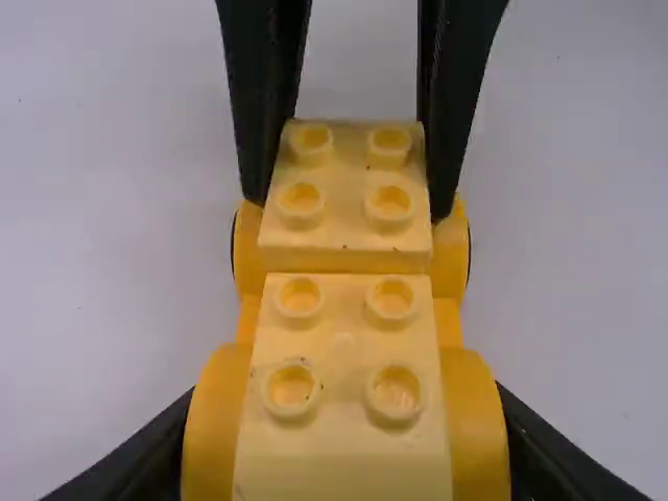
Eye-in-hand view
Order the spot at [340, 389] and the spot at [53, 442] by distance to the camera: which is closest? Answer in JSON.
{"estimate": "spot at [340, 389]"}
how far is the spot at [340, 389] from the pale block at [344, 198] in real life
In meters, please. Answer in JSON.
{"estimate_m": 0.035}
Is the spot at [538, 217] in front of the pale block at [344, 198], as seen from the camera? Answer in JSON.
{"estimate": false}
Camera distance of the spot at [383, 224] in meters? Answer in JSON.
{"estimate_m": 0.072}
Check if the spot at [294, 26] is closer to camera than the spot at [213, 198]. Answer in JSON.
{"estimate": true}
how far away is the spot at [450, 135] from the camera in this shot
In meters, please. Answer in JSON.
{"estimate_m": 0.078}
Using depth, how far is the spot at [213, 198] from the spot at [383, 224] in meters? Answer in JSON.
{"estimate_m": 0.090}
